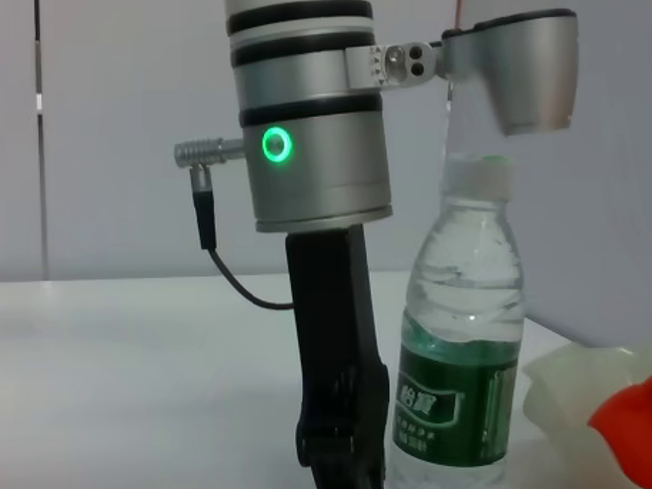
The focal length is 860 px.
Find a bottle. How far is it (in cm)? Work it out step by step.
Pixel: (461, 330)
Opposite edges: (402, 325), (519, 340)
Size in the image = √((519 - 402)² + (340 - 325)²) = 118 px
Physical size ≈ 5.7 cm
Depth = focal length × physical size / size in the image = 860 × 5.7 / 118 = 41.5 cm
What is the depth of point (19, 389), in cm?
54.7
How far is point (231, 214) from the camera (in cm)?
85.0
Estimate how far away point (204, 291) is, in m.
0.798
